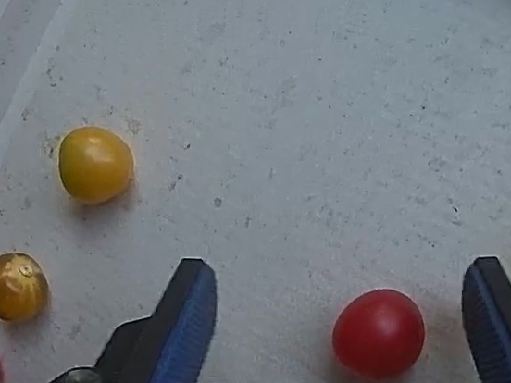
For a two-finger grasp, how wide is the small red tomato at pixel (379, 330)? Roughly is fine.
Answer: Around 2 centimetres.
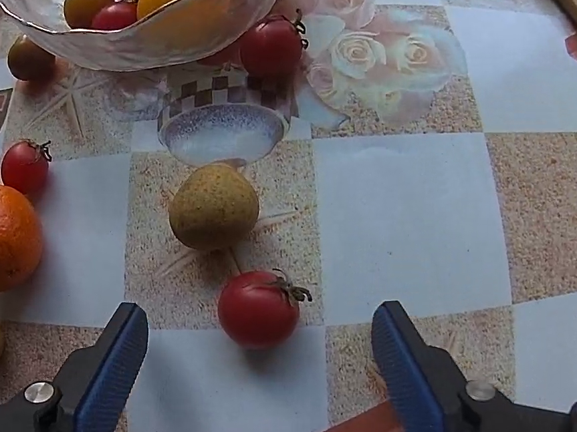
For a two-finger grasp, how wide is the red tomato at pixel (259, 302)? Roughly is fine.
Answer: Around 2 centimetres.
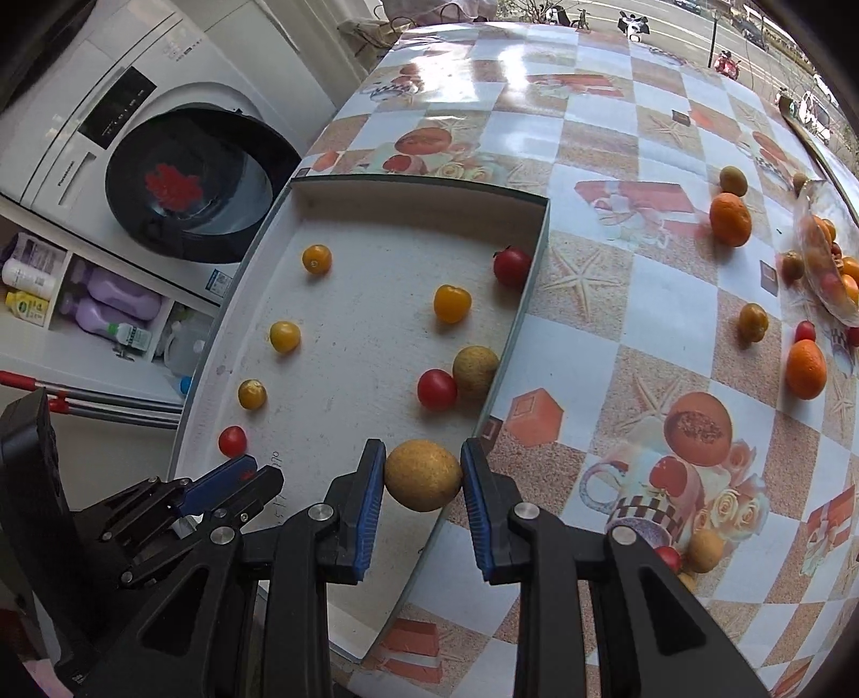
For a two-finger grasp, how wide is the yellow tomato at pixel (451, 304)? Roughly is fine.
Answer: Around 2 centimetres.
